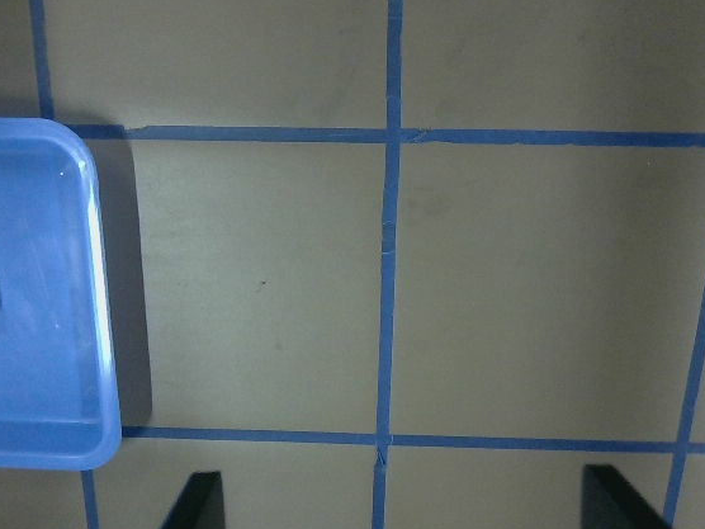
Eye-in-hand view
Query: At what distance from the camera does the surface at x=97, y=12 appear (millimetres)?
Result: about 399 millimeters
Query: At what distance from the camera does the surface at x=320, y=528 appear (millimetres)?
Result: about 499 millimeters
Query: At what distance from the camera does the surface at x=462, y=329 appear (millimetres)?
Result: about 448 millimeters
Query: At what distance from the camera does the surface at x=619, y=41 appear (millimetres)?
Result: about 392 millimeters
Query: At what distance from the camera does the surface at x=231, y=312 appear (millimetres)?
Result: about 451 millimeters
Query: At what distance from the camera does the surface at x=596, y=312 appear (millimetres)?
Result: about 441 millimeters
